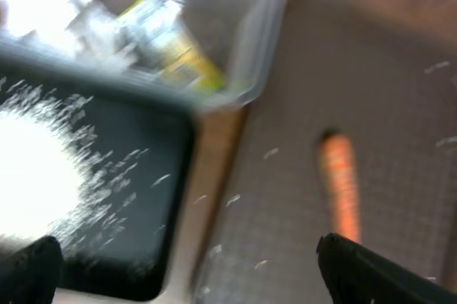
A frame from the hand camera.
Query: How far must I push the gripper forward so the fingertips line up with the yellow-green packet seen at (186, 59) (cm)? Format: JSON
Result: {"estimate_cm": 23.0}
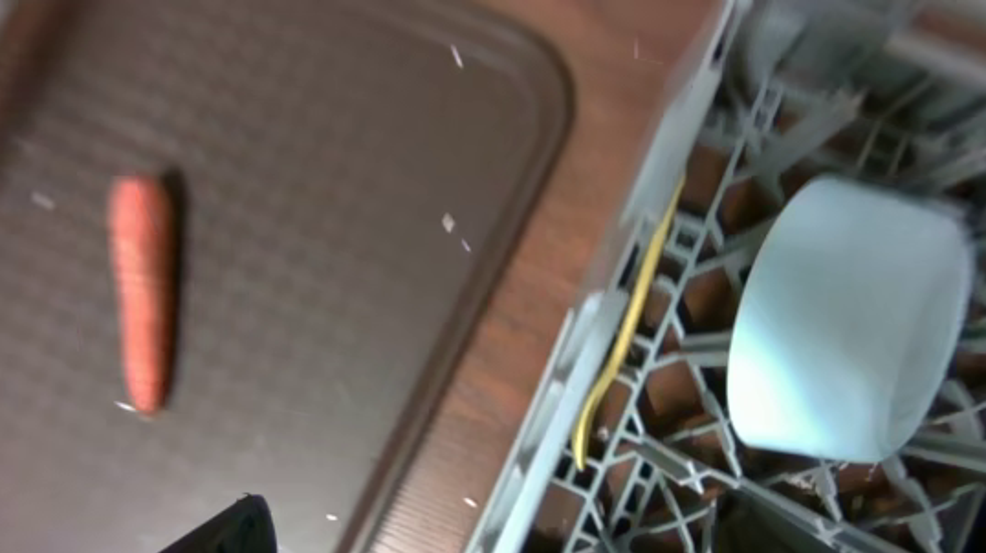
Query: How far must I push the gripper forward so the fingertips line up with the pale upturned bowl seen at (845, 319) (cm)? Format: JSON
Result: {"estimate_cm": 11.3}
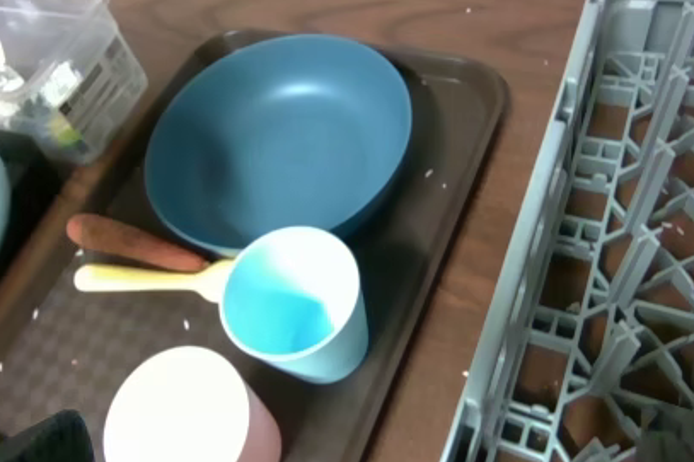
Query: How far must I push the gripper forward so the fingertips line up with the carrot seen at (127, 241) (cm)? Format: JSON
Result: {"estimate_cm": 30.7}
